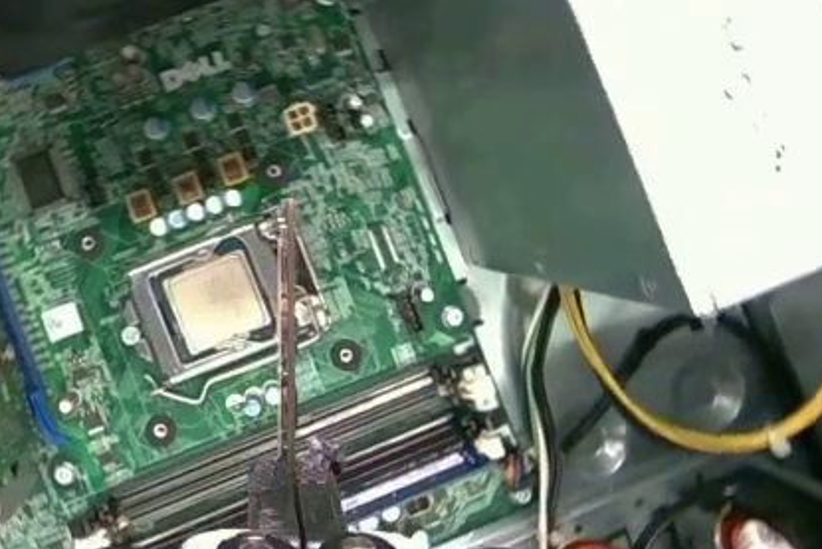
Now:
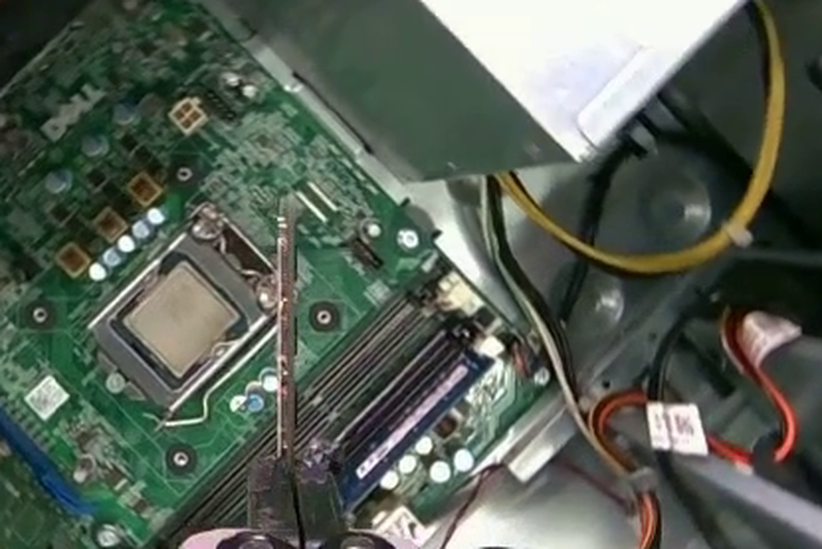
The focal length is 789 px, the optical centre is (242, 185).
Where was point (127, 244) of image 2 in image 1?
[196, 213]
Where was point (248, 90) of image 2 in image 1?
[366, 119]
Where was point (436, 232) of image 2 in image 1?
[479, 321]
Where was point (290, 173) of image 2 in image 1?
[369, 211]
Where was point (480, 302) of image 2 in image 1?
[495, 402]
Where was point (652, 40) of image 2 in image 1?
[808, 233]
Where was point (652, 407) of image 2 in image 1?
out of view
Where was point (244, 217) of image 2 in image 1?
[312, 232]
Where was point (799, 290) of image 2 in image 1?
[802, 518]
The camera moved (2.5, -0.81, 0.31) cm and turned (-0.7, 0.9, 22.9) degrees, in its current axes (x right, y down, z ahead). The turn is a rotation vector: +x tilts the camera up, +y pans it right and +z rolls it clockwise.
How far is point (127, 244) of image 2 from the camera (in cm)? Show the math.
Same point in image 1: (196, 213)
Lens distortion: small
Without the rotation = (196, 213) rotated by (0.7, -0.9, -22.9) degrees = (197, 222)
Shift in x = 197 - 127 = 70 px
Pixels from centre = 197 - 242 = -45 px
Depth = (focal length * move right - pixels from centre * move ahead) / shift = (789 * 2.5 - (-45) * 0.31) / 70 = (1972.5 - (-13.95)) / 70 = 1986.45 / 70 = 28.4 cm
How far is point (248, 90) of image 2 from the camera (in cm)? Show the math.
Same point in image 1: (366, 119)
Lens distortion: small
Without the rotation = (366, 119) rotated by (0.7, -0.9, -22.9) degrees = (317, 69)
Shift in x = 317 - 248 = 69 px
Pixels from centre = 317 - 242 = 75 px
Depth = (focal length * move right - pixels from centre * move ahead) / shift = (789 * 2.5 - 75 * 0.31) / 69 = (1972.5 - 23.25) / 69 = 1949.25 / 69 = 28.2 cm
